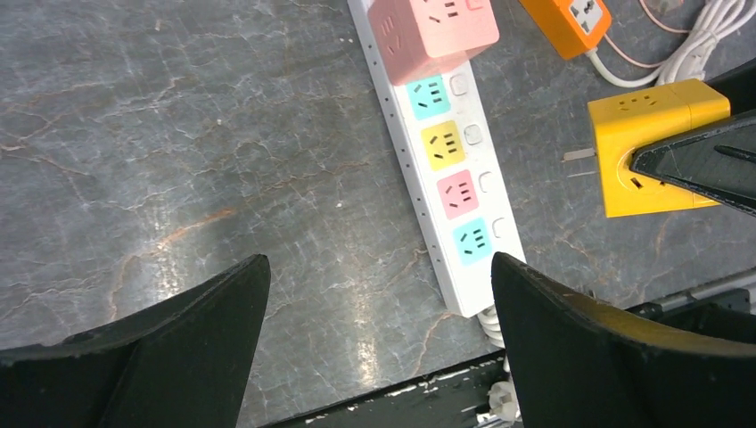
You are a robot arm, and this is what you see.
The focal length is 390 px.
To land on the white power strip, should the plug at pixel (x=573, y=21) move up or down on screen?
down
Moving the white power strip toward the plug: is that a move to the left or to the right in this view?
right
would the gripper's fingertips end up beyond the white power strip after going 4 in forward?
No
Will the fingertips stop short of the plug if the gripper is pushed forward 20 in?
No
